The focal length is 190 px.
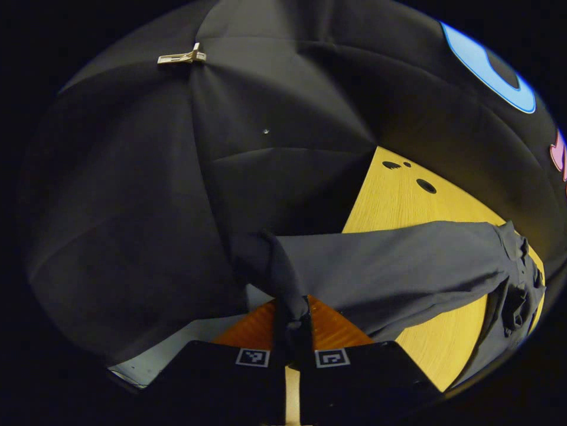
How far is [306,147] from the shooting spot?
0.430 metres

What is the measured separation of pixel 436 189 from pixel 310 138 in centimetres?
32.8

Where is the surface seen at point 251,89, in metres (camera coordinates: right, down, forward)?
(-0.069, -0.282, 0.302)

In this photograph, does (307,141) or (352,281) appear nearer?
(352,281)

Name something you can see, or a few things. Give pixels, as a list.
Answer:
- metal clip (181,57)

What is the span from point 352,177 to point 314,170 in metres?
0.122

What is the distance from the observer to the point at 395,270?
168 mm

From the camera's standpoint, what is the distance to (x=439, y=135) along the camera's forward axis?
0.959ft

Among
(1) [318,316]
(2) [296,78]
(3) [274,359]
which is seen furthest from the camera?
(2) [296,78]

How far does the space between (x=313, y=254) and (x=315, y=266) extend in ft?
0.053

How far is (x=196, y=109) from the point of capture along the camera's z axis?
28.6 cm

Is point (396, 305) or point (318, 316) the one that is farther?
point (396, 305)

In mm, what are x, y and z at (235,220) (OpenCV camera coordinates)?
(-128, 22, 489)

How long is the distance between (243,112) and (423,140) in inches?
16.60

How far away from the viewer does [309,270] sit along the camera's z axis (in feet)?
0.556

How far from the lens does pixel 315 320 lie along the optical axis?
0.323 feet

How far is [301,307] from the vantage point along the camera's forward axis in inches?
4.48

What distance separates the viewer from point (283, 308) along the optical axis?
116mm
